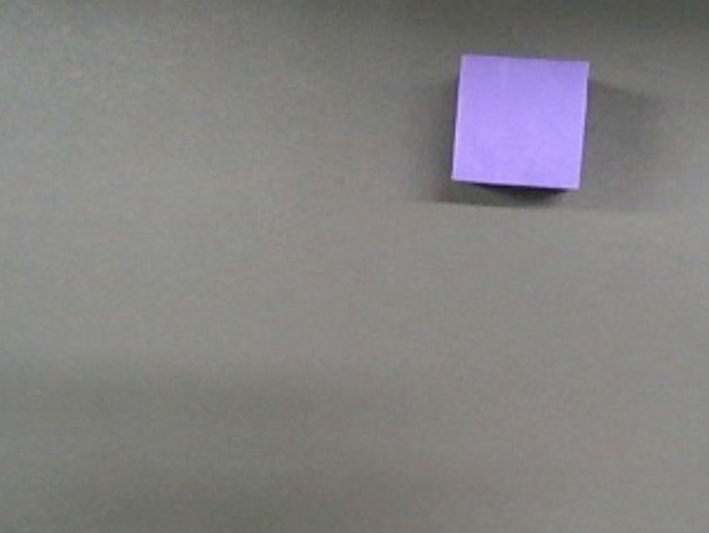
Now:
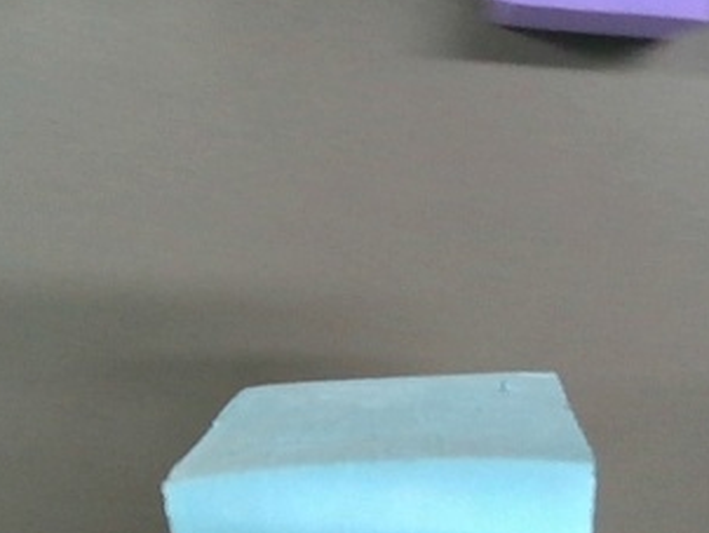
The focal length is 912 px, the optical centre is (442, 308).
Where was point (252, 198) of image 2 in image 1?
[310, 288]
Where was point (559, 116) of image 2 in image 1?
[503, 236]
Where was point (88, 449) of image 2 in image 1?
[202, 449]
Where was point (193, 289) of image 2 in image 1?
[272, 346]
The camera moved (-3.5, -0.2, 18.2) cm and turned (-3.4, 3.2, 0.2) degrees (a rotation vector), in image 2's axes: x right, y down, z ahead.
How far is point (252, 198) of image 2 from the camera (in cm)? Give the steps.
In image 1: (310, 288)
Lens distortion: small
Corrected for the turn = (310, 288) rotated by (3.4, -3.2, -0.2) degrees = (257, 234)
Disparity in y = 234 - 198 = 36 px
Pixels from centre = 234 - 308 = -74 px
Depth = (focal length · move down - pixels from centre · move ahead) / disparity = (912 · (-0.2) - (-74) · 18.2) / 36 = (-182.4 - (-1346.8)) / 36 = 1164.4 / 36 = 32.3 cm
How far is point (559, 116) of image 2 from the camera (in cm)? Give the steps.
In image 1: (503, 236)
Lens distortion: small
Corrected for the turn = (503, 236) rotated by (3.4, -3.2, -0.2) degrees = (452, 181)
Disparity in x = 452 - 559 = -107 px
Pixels from centre = 452 - 442 = 10 px
Depth = (focal length · move right - pixels from centre · move ahead) / disparity = (912 · (-3.5) - 10 · 18.2) / (-107) = (-3192 - 182) / (-107) = -3374 / (-107) = 31.5 cm
